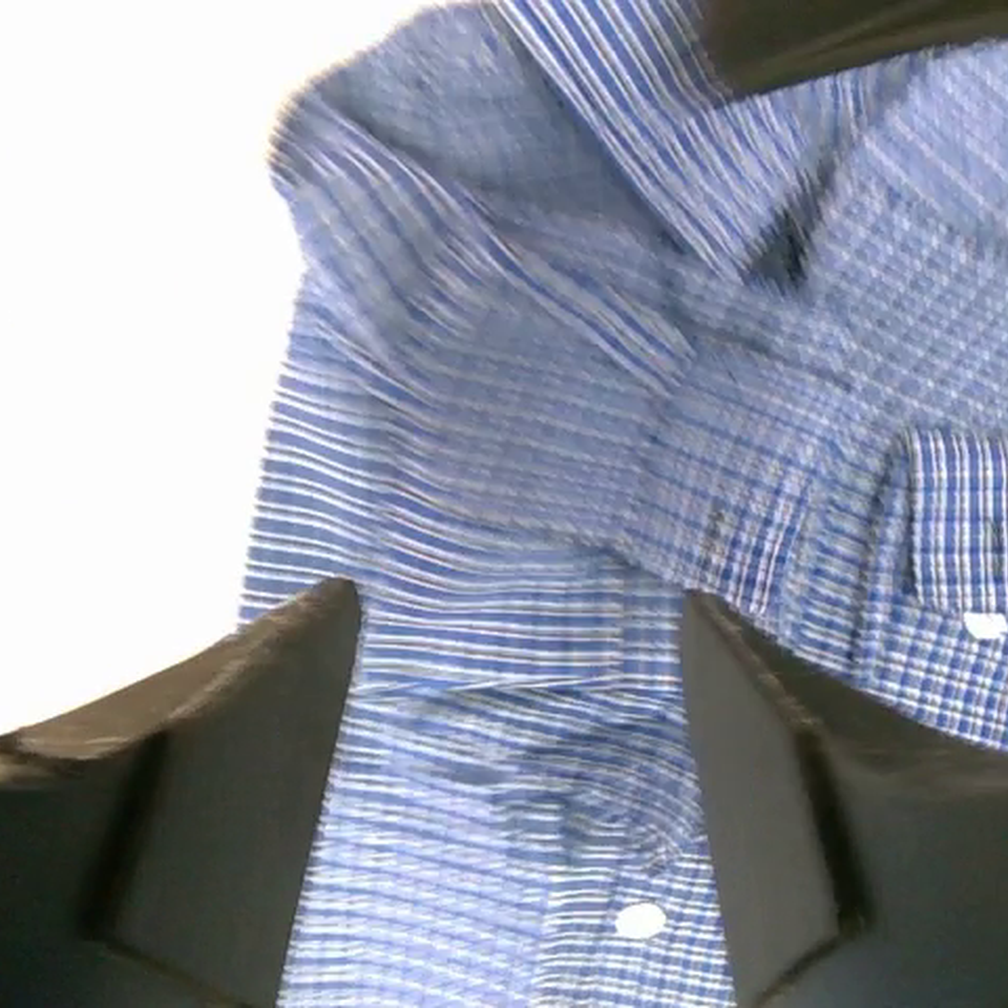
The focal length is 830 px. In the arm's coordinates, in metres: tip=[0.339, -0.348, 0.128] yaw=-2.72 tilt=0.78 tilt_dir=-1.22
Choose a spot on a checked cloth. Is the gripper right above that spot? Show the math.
Checked cloth: pixel (505, 423)
Going straight down, the gripper lands at: (507, 536)
Offset right in the picture ≈ -0.001 m
Offset up in the picture ≈ 0.032 m
Picture right, in the arm's axes = (cos(yaw), sin(yaw)) = (cos(-2.72), sin(-2.72)) = (-0.912, -0.409)
Picture up, in the arm's axes = (-sin(yaw), cos(yaw)) = (0.409, -0.912)
Move = offset right * picture right + offset up * picture up = -0.001 * (-0.912, -0.409) + 0.032 * (0.409, -0.912) = (0.014, -0.029) m
New position = tip + move = (0.339, -0.348) + (0.014, -0.029) = (0.353, -0.377) m
Length of the move = sqrt(0.014^2 + (-0.029)^2) = 0.032 m
Lined up (within 0.02 m)? 0.032 >= 0.02, so no
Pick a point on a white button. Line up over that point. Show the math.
White button: pixel (639, 920)
Going straight down, the gripper lands at: (507, 536)
Offset right in the picture ≈ 0.045 m
Offset up in the picture ≈ -0.136 m
Picture right, in the arm's axes = (cos(yaw), sin(yaw)) = (cos(-2.72), sin(-2.72)) = (-0.912, -0.409)
Picture up, in the arm's axes = (-sin(yaw), cos(yaw)) = (0.409, -0.912)
Move = offset right * picture right + offset up * picture up = 0.045 * (-0.912, -0.409) + (-0.136) * (0.409, -0.912) = (-0.097, 0.106) m
New position = tip + move = (0.339, -0.348) + (-0.097, 0.106) = (0.242, -0.242) m
Length of the move = sqrt((-0.097)^2 + 0.106^2) = 0.144 m
Lined up before the move (within 0.02 m)? 0.144 >= 0.02, so no
